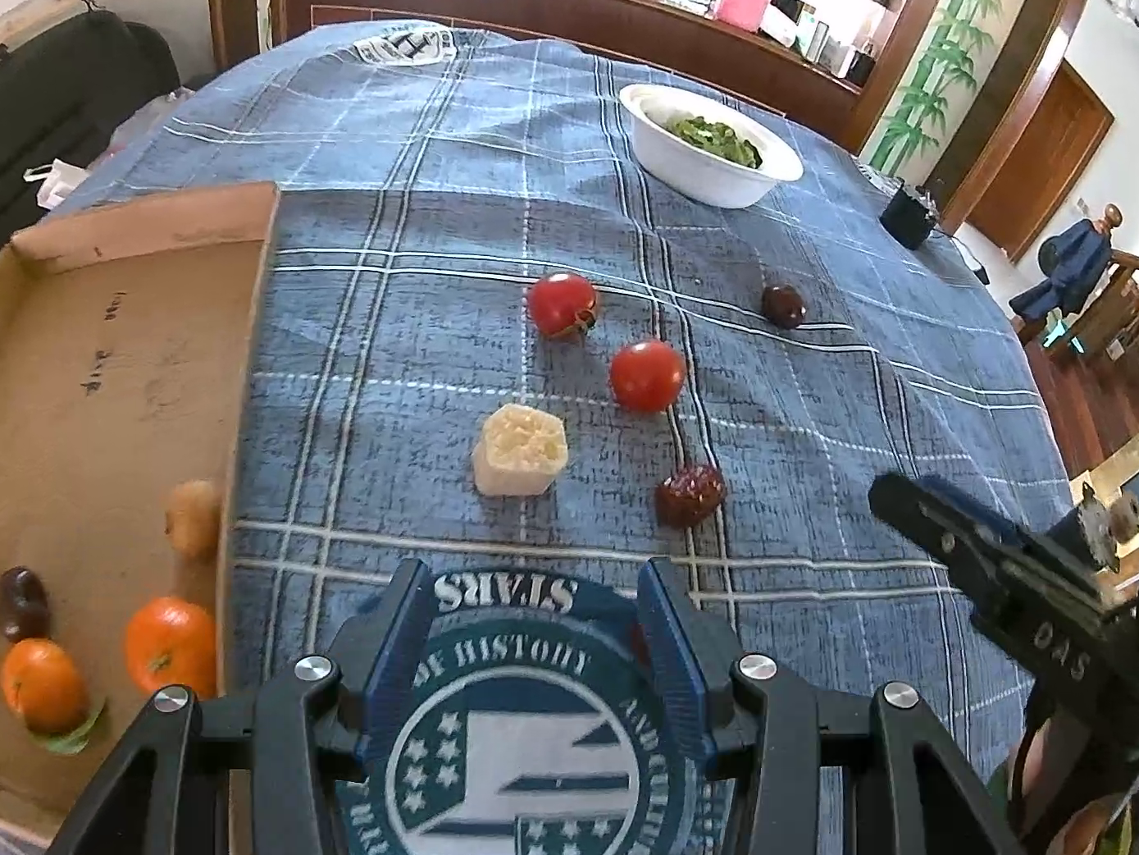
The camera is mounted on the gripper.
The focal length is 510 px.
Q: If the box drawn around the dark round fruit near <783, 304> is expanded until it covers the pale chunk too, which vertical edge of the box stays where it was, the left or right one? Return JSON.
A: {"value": "right"}
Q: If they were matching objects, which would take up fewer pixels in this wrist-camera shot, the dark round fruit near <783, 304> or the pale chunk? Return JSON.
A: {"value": "the dark round fruit"}
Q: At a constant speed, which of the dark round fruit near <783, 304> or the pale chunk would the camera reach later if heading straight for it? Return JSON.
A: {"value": "the dark round fruit"}
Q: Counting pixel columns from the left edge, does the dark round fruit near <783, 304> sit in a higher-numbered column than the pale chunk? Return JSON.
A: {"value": "yes"}
